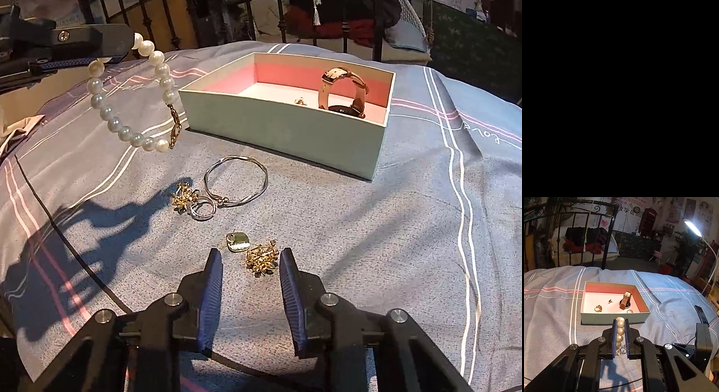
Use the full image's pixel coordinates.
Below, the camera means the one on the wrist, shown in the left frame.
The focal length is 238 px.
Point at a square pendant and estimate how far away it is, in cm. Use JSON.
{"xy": [237, 242], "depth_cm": 14.0}
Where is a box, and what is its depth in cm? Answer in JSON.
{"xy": [281, 130], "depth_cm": 18.4}
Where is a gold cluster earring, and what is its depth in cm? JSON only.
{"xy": [261, 259], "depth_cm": 13.0}
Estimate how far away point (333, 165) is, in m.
0.177
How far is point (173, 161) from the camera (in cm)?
20.8
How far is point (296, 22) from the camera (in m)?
1.074
